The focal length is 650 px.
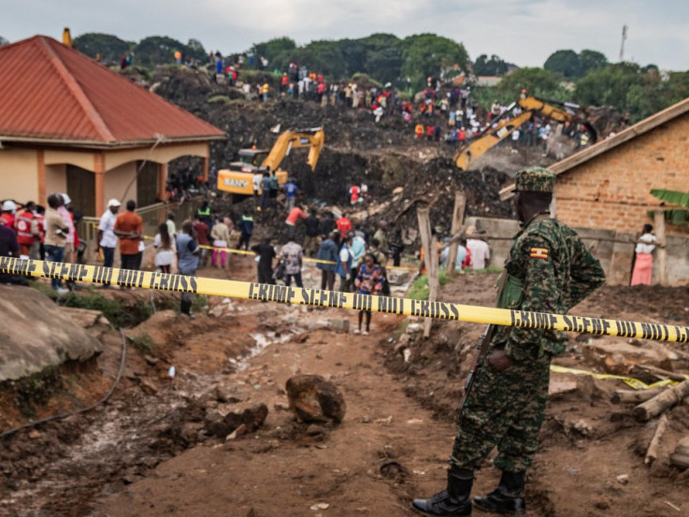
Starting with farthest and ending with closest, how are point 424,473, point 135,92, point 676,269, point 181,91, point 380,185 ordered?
point 181,91
point 380,185
point 135,92
point 676,269
point 424,473

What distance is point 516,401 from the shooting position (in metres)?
3.74

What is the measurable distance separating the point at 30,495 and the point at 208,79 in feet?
148

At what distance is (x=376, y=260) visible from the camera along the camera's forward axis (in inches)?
463

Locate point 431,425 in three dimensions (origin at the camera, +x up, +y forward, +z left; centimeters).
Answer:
(-159, 626, -82)

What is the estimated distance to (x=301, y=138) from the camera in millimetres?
27730

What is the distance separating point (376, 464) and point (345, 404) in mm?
1692

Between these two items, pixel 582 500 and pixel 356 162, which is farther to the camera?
pixel 356 162

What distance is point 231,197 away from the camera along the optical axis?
26.3 metres

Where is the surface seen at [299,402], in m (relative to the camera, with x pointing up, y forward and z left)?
(-1.34, 6.05, 0.42)

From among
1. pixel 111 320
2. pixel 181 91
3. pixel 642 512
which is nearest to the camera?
pixel 642 512

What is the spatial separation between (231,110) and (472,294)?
32.1 meters

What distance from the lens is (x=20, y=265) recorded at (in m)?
3.47

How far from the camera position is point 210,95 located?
43760 millimetres

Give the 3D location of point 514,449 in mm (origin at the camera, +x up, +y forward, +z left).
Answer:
(-1100, 3833, -976)

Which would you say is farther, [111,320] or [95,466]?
[111,320]

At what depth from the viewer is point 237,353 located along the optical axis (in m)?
10.5

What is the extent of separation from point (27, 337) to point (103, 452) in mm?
1668

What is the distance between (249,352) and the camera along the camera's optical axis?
10.9 meters

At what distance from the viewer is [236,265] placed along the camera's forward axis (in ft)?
60.8

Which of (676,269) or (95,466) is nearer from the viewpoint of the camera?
(95,466)

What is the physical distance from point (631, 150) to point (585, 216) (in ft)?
5.75

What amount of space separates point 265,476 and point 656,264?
10911mm
